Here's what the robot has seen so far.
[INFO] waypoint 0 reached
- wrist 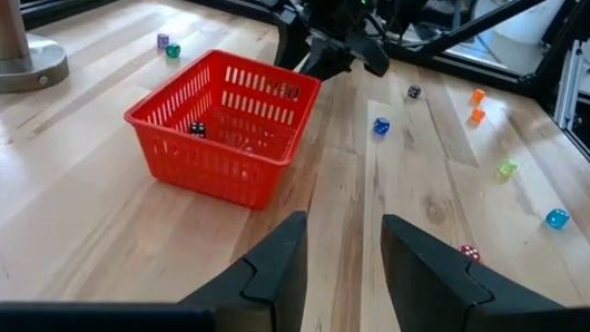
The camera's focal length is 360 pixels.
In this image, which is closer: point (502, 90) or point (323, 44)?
point (323, 44)
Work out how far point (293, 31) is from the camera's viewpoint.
approx. 424 mm
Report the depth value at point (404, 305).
approx. 85 mm
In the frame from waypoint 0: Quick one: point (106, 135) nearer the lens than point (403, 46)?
yes
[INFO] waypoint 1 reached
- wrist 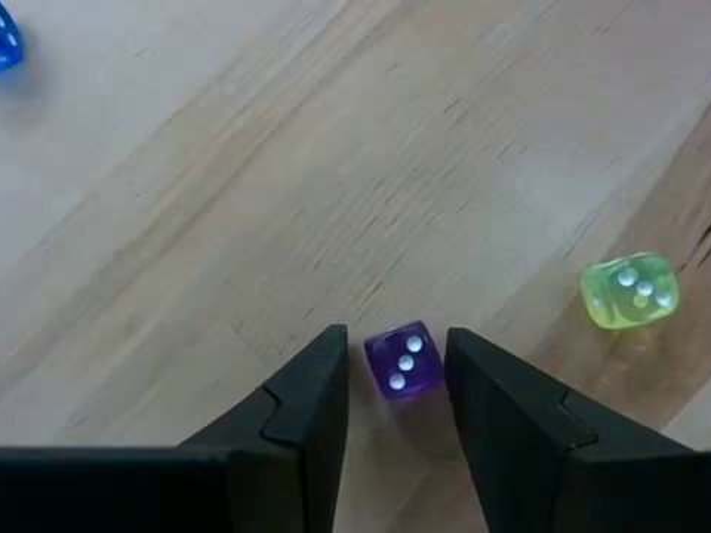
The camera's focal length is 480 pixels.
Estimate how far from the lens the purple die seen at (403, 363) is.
approx. 98 mm
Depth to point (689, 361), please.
approx. 101 mm
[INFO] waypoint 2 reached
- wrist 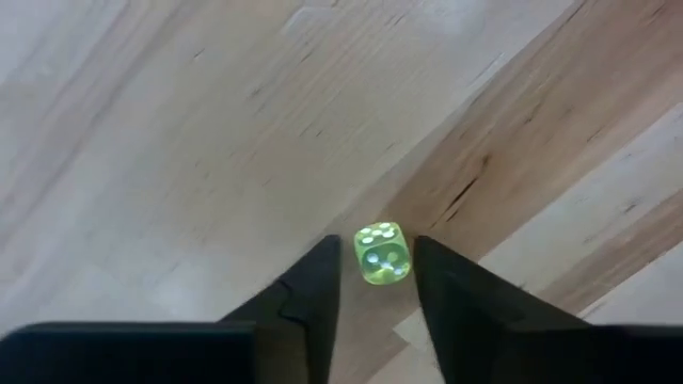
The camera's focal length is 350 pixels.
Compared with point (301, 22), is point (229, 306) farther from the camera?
yes
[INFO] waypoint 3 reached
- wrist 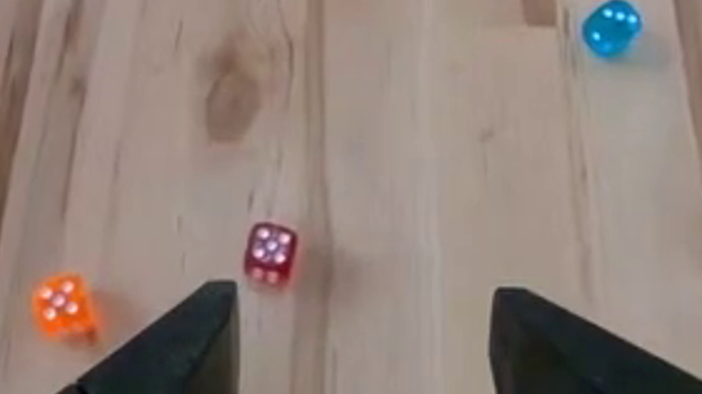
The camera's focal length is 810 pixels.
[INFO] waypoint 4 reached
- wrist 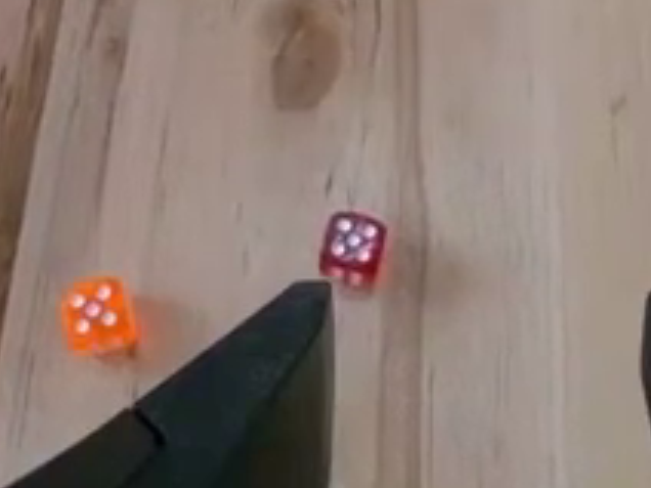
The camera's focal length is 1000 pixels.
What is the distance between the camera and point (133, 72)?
approx. 262 mm
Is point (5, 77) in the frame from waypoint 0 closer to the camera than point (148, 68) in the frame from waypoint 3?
no
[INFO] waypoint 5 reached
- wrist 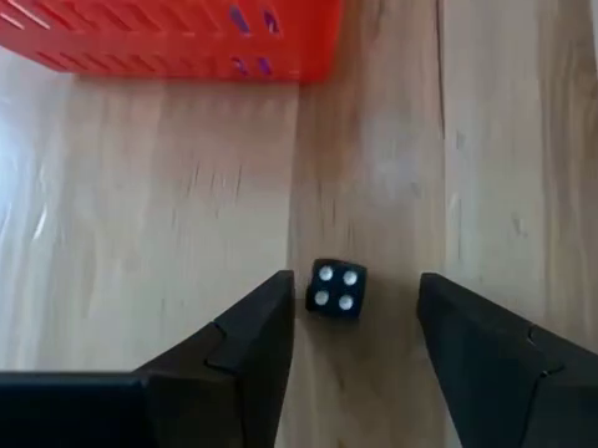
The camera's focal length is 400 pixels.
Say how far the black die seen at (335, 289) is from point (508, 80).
approx. 80 mm
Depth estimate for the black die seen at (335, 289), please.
approx. 108 mm
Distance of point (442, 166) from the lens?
approx. 114 mm
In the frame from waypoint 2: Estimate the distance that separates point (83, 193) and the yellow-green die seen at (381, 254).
approx. 89 mm
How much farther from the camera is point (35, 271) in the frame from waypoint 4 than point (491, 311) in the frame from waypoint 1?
141 mm
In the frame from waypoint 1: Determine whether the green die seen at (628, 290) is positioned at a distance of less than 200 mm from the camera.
yes
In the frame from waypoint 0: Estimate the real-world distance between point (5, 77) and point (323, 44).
approx. 297 mm
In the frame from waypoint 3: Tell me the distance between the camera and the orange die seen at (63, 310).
approx. 219 mm
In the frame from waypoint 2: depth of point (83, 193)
approx. 99 mm
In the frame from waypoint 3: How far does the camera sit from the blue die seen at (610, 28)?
approx. 280 mm
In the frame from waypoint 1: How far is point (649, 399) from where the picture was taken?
approx. 101 mm
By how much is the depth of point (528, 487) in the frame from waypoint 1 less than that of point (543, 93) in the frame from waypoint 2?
34 mm
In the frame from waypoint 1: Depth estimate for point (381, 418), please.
approx. 102 mm
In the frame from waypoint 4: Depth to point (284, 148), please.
approx. 256 mm
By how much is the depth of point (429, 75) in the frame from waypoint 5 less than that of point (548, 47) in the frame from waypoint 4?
145 mm
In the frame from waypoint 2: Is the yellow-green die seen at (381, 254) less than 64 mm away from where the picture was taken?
no
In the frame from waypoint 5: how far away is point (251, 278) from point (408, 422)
approx. 57 mm
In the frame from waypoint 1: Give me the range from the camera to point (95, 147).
approx. 109 mm
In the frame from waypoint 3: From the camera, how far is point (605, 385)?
approx. 78 mm
